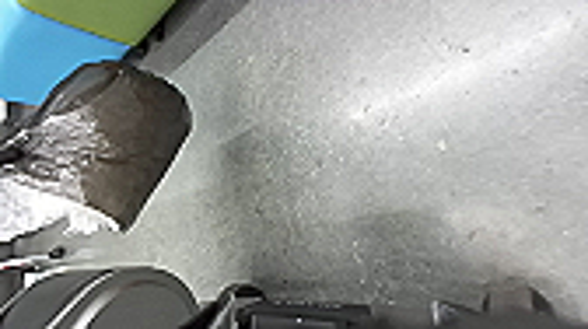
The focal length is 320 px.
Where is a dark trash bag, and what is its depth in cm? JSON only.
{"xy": [92, 148], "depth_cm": 56.1}
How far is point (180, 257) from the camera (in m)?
1.061
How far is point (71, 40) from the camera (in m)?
1.063
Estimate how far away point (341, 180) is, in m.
0.711
